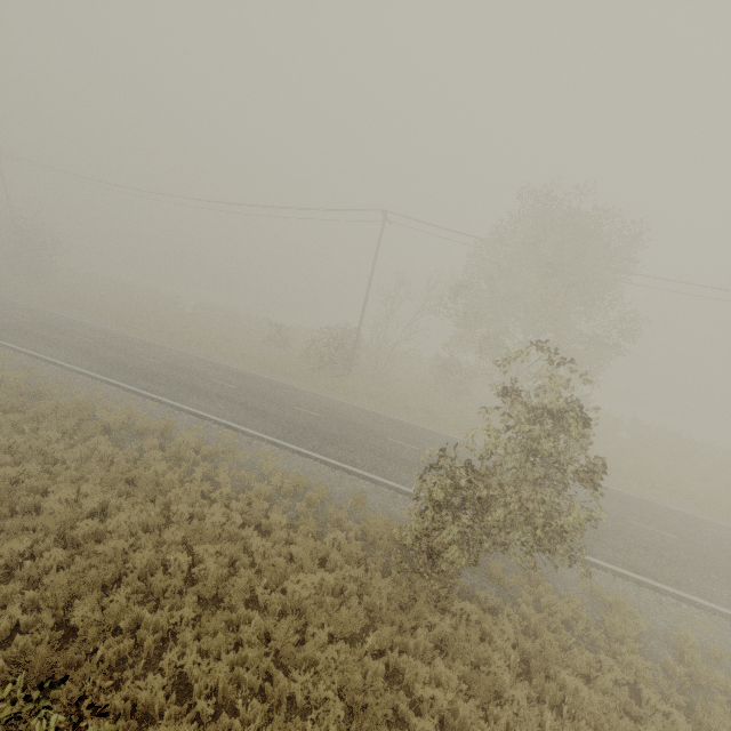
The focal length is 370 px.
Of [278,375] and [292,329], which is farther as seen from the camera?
[292,329]

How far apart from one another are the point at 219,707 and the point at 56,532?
5.26 metres

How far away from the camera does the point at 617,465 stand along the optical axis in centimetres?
2092

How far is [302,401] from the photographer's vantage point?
63.6 ft

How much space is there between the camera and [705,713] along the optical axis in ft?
23.3

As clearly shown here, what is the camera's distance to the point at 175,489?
32.3ft

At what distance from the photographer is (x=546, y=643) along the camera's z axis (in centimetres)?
787

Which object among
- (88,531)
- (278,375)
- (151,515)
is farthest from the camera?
(278,375)

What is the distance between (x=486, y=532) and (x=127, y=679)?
736 centimetres

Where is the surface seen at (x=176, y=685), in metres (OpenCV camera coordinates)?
(-3.08, 5.22, 5.96)

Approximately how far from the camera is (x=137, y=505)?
30.6ft

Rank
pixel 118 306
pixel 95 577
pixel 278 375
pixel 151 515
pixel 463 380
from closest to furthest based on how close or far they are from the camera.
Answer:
pixel 95 577
pixel 151 515
pixel 278 375
pixel 463 380
pixel 118 306

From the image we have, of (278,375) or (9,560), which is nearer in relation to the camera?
(9,560)

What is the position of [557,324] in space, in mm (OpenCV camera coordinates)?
(10416, -2194, 19781)

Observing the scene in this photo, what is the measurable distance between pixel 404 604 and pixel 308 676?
301 cm

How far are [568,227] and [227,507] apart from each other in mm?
20762

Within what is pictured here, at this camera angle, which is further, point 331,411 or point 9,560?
point 331,411

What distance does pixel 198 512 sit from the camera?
32.1 ft

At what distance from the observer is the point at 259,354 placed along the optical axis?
28.0m

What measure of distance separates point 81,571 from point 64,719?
6.52 meters

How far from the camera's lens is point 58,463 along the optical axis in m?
10.8
